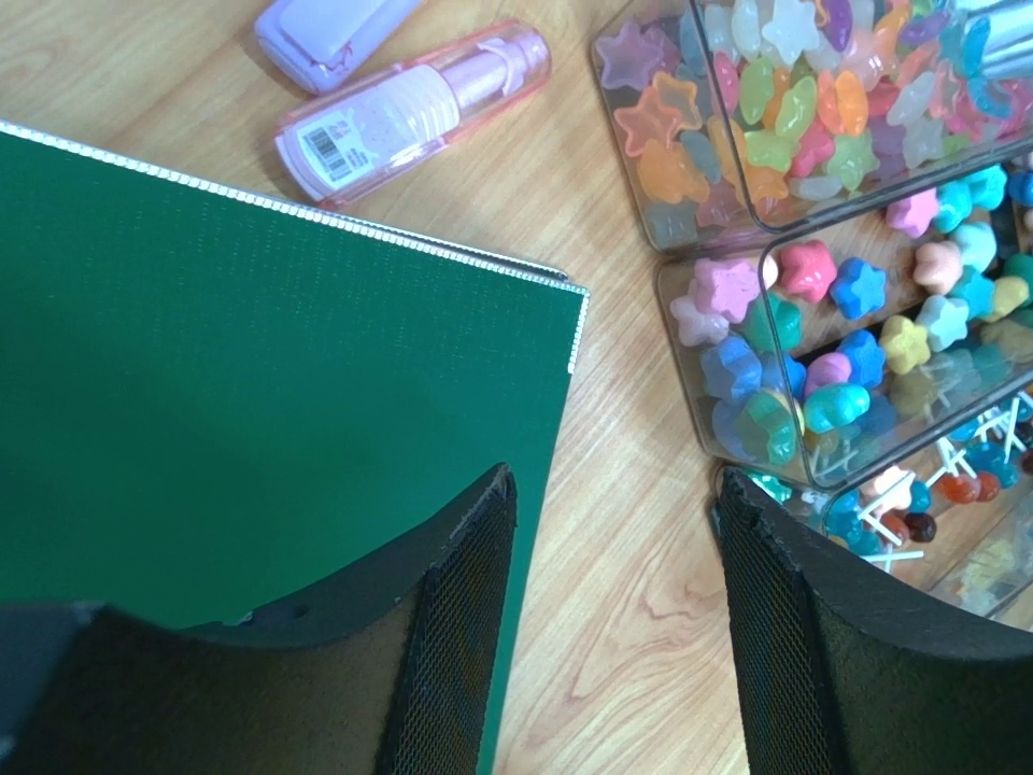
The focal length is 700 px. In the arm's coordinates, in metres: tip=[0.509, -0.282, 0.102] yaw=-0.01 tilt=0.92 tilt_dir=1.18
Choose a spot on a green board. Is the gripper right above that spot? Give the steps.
Green board: pixel (213, 356)
Going straight down, the gripper lands at: (509, 443)
Gap right in the image ≈ -0.080 m
Gap up in the image ≈ 0.026 m
Image right, in the arm's axes = (cos(yaw), sin(yaw)) = (cos(-0.01), sin(-0.01)) = (1.000, -0.010)
Image up, in the arm's axes = (-sin(yaw), cos(yaw)) = (0.010, 1.000)
Move = gap right × image right + gap up × image up = -0.080 × (1.000, -0.010) + 0.026 × (0.010, 1.000) = (-0.080, 0.027) m
Target = tip + move = (0.509, -0.282) + (-0.080, 0.027) = (0.429, -0.255) m
Length of the move = √((-0.080)² + 0.027²) = 0.084 m
Lined up (within 0.02 m)? 0.084 ≥ 0.02, so no
